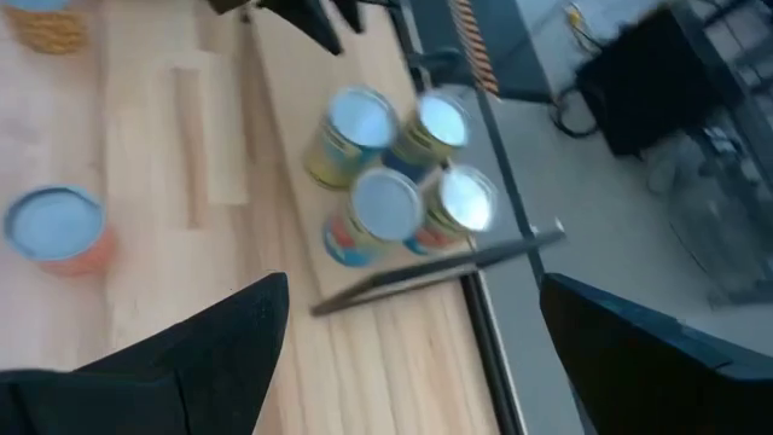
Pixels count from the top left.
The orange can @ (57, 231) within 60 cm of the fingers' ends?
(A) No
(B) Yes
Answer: (B) Yes
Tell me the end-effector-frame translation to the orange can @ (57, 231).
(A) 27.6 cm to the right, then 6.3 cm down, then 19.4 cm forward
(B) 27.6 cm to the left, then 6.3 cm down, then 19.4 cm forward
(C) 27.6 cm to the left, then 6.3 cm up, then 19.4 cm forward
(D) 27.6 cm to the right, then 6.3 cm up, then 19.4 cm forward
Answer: (B) 27.6 cm to the left, then 6.3 cm down, then 19.4 cm forward
